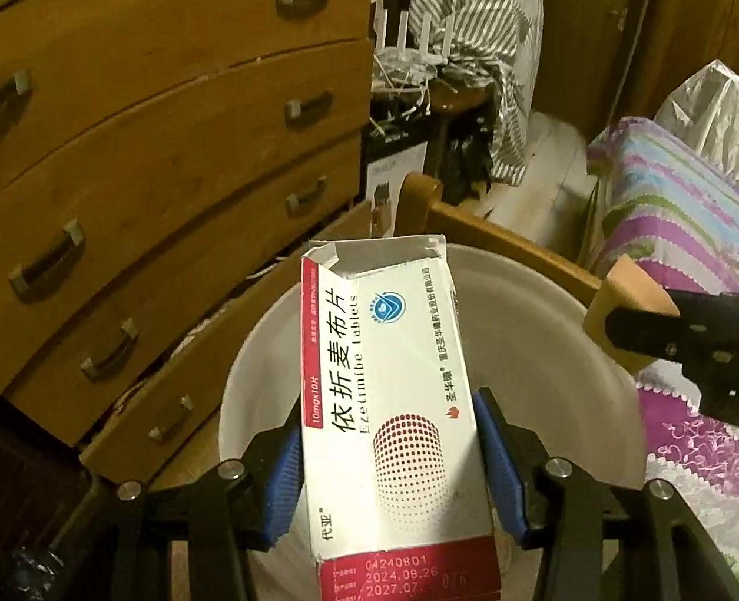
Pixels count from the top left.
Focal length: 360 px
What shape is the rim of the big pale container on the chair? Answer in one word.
Round
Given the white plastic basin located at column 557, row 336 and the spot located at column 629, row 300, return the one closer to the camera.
spot located at column 629, row 300
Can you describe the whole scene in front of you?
My gripper is holding a white and red medicine box with Chinese and English print over a large pale basin. A wooden chest of drawers stands on the left, and colorful patterned fabric lies on the right. In the background there is striped cloth and a device with several upright white antennas.
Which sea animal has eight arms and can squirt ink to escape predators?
An octopus has eight arms and can squirt ink to get away.
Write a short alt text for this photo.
A gripper holds a white and red box of ezetimibe tablets above a pale basin in a cluttered room.
